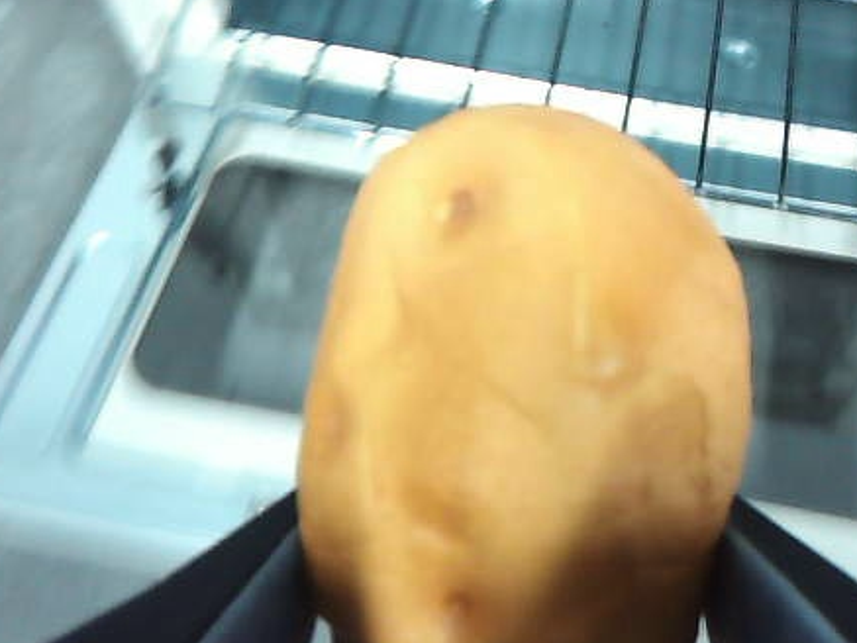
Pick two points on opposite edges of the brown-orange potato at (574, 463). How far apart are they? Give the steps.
Physical size: about 5.0 cm
Edges: (306, 400), (729, 500)
Apparent size = sqrt((729 - 306)^2 + (500 - 400)^2) = 435 px
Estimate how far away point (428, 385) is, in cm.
9.1
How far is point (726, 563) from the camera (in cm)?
11.3
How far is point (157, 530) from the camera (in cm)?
27.5
